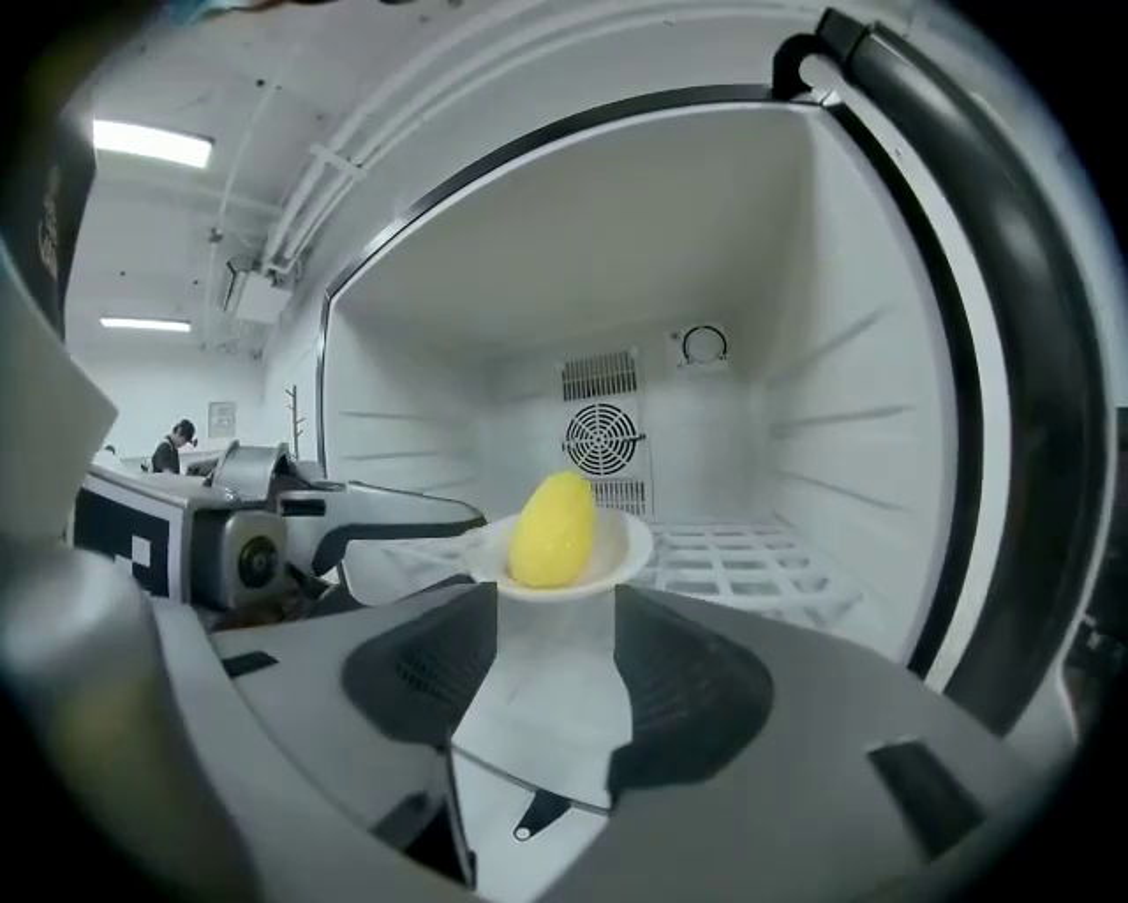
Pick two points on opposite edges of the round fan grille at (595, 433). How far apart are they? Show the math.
Real size ≈ 8.3 cm
Endpoints: (576, 414), (627, 465)
Size in the image = sqrt((627 - 576)^2 + (465 - 414)^2) = 72 px
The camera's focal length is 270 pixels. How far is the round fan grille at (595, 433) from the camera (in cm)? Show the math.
Depth = focal length * real size / size in the image = 270 * 8.3 / 72 = 31.1 cm
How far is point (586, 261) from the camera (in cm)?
18.1
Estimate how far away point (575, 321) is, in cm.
27.9
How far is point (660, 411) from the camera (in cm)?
27.3
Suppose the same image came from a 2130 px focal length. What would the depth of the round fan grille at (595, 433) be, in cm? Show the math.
Depth = focal length * real size / size in the image = 2130 * 8.3 / 72 = 245.5 cm
